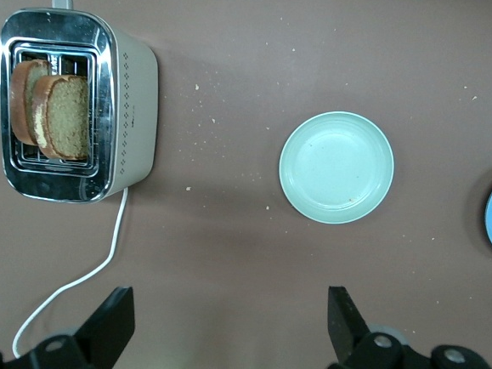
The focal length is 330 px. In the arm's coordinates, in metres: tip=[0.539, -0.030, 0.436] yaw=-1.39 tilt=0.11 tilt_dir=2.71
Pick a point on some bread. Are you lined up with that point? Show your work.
Bread: pixel (59, 96)
Where the gripper would land: (262, 159)
Offset right in the image: about -0.235 m
Offset up in the image: about 0.109 m
Image right, in the arm's axes = (cos(yaw), sin(yaw)) = (cos(-1.39), sin(-1.39)) = (0.180, -0.984)
Image up, in the arm's axes = (-sin(yaw), cos(yaw)) = (0.984, 0.180)
Move = offset right * image right + offset up * image up = -0.235 * (0.180, -0.984) + 0.109 * (0.984, 0.180) = (0.065, 0.251) m
Target = tip + move = (0.539, -0.030) + (0.065, 0.251) = (0.604, 0.221) m
Length of the move = sqrt(0.065^2 + 0.251^2) = 0.259 m
Lined up (within 0.02 m)? 0.259 >= 0.02, so no
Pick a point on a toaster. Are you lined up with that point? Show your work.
Toaster: pixel (78, 43)
Where the gripper would land: (262, 159)
Offset right in the image: about -0.219 m
Offset up in the image: about 0.173 m
Image right, in the arm's axes = (cos(yaw), sin(yaw)) = (cos(-1.39), sin(-1.39)) = (0.180, -0.984)
Image up, in the arm's axes = (-sin(yaw), cos(yaw)) = (0.984, 0.180)
Move = offset right * image right + offset up * image up = -0.219 * (0.180, -0.984) + 0.173 * (0.984, 0.180) = (0.131, 0.247) m
Target = tip + move = (0.539, -0.030) + (0.131, 0.247) = (0.670, 0.217) m
Length of the move = sqrt(0.131^2 + 0.247^2) = 0.280 m
Lined up (within 0.02 m)? 0.280 >= 0.02, so no
